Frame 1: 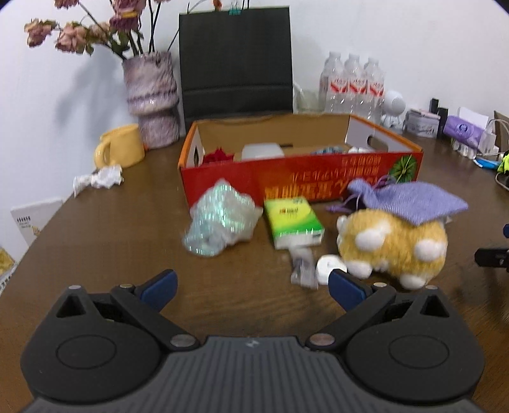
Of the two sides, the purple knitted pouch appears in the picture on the right.
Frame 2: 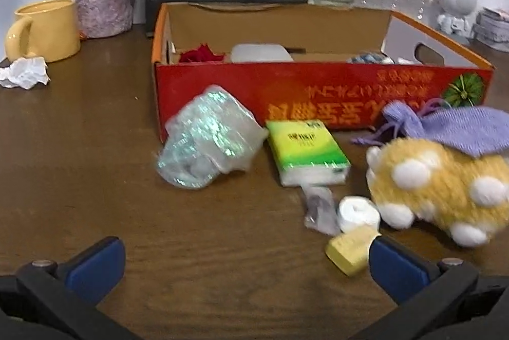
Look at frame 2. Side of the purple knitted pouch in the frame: right.
